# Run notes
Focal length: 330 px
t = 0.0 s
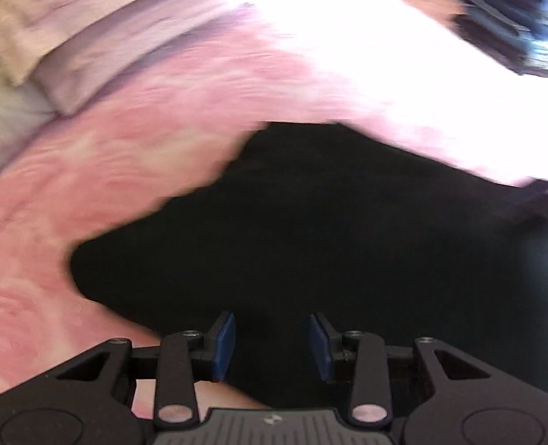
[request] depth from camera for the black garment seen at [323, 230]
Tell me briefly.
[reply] Depth: 27.9 cm.
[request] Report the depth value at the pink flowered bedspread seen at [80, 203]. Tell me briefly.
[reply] Around 30.1 cm.
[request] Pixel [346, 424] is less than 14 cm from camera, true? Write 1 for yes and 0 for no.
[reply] 1
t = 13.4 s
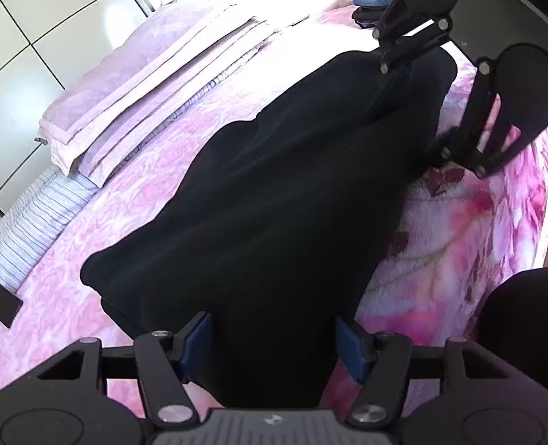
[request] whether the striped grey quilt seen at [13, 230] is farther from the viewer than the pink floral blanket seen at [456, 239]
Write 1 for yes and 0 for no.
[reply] 1
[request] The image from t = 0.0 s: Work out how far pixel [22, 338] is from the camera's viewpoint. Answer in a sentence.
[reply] I'd estimate 21.5 cm.
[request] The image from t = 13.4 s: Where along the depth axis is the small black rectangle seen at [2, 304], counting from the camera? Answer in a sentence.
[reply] It's 56.2 cm away.
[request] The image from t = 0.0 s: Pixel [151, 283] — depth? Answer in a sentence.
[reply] The camera is 25.2 cm from pixel [151, 283].
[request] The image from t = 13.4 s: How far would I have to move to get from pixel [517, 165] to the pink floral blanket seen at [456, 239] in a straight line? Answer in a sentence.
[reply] My estimate is 18.9 cm.
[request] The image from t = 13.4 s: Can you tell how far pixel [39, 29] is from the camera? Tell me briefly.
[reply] About 133.5 cm from the camera.
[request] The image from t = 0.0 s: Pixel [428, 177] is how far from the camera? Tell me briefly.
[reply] 30.0 cm.
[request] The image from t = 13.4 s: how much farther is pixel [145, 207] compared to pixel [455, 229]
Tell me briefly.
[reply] About 29.9 cm.
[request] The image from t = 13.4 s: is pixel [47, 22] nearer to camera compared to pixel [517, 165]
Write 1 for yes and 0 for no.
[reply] 0
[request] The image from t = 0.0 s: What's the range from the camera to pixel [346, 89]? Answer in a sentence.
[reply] Its depth is about 40.6 cm.
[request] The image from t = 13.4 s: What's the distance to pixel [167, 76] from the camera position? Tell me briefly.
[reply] 79.4 cm.
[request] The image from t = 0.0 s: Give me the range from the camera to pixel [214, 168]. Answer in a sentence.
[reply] It's about 32.3 cm away.
